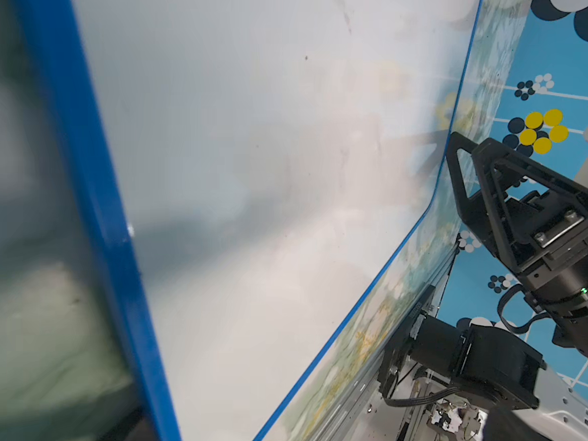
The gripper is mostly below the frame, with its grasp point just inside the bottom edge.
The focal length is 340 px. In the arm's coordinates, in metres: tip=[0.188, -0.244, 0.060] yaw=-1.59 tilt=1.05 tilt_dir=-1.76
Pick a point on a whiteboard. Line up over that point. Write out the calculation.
Whiteboard: at (252, 78)
Spot straight below the gripper: (201, 356)
Gap right in the image: about 0.034 m
Gap up in the image: about 0.076 m
Image right, in the arm's axes = (cos(yaw), sin(yaw)) = (cos(-1.59), sin(-1.59)) = (-0.019, -1.000)
Image up, in the arm's axes = (-sin(yaw), cos(yaw)) = (1.000, -0.019)
Move = gap right * image right + gap up * image up = 0.034 * (-0.019, -1.000) + 0.076 * (1.000, -0.019) = (0.075, -0.035) m
Goal = tip + move = (0.188, -0.244) + (0.075, -0.035) = (0.263, -0.279) m
Distance to move = sqrt(0.075^2 + (-0.035)^2) = 0.083 m
Already lined up (within 0.02 m)? 0.083 >= 0.02, so no
